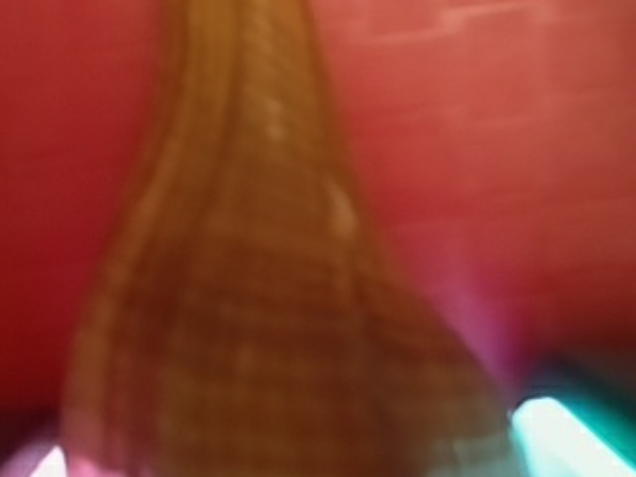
- From the camera, how far is the point at 110,222? Give it in centimetres.
- 6.0cm
- How far off is the point at 629,216 from whoever took this picture? Give it in centimetres.
- 6.2cm
- Estimate, in the real 3D scene, the distance from the point at 92,234 to the point at 629,216. Give it in centimetres.
- 5.1cm
- How far apart are the point at 32,258 and the point at 365,198 in real space, point to point? Give it in centimetres.
- 3.2cm
- Distance between the point at 577,220 and the point at 110,222 please
Give it in centimetres.
- 4.4cm
